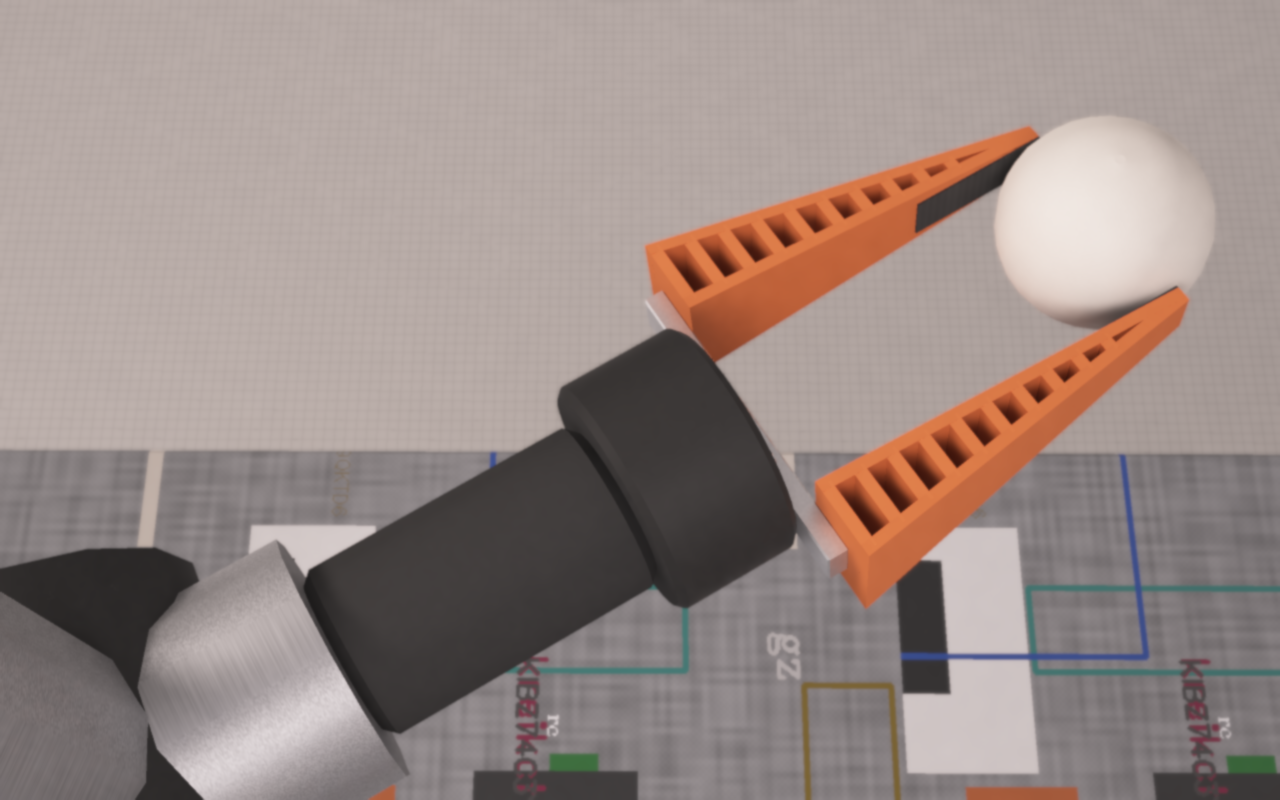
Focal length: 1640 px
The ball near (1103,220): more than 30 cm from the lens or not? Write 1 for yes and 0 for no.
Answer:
1
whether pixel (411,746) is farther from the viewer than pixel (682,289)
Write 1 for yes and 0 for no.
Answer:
1
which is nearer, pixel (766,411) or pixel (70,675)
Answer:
pixel (70,675)
